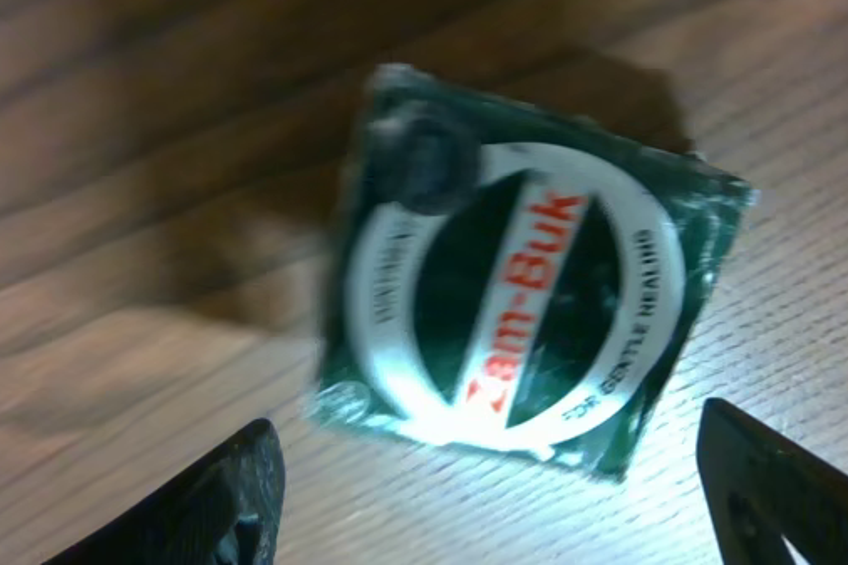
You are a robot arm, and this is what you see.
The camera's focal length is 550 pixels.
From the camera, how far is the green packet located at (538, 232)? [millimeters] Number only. 85
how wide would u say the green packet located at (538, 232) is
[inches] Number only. 2.3
